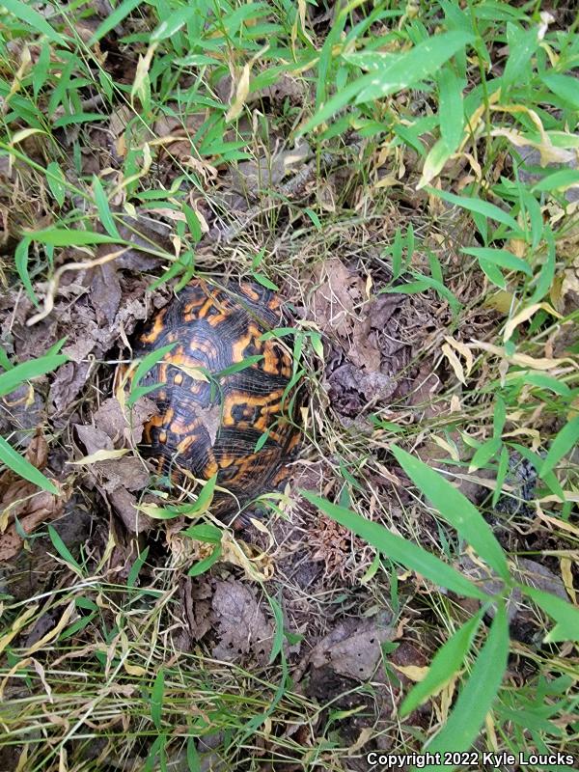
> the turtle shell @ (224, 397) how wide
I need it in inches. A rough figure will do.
I'd put it at 3in.
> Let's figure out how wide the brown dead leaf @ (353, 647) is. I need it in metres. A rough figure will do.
0.04m wide.
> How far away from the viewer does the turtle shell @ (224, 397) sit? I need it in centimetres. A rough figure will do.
It's 42cm away.
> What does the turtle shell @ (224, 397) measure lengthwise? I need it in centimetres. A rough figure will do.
Around 15cm, longest side.
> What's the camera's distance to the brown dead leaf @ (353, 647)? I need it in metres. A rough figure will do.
It's about 0.40m away.
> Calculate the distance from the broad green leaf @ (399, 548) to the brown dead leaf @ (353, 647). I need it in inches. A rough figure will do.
I get 8in.
